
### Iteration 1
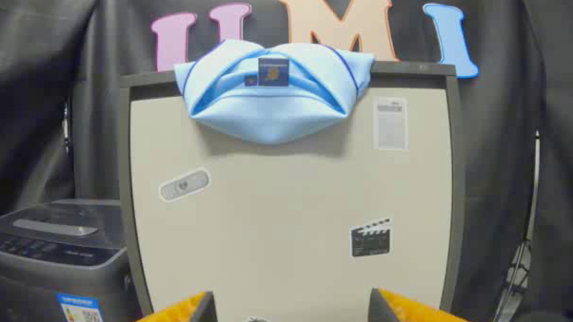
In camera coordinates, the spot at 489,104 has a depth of 778 mm.
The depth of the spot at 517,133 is 782 mm.
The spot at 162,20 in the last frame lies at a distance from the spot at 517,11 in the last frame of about 1176 mm.
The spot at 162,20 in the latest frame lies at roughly 779 mm from the camera.

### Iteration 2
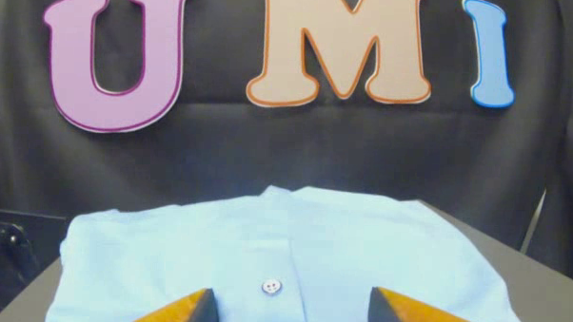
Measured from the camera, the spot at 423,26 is 480 mm away.
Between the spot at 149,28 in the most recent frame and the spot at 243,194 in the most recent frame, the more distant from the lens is the spot at 243,194 in the most recent frame.
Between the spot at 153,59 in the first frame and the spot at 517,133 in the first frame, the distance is 1131 mm.
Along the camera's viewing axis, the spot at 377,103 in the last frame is 512 mm out.
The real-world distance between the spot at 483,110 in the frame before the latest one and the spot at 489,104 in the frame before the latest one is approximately 35 mm.
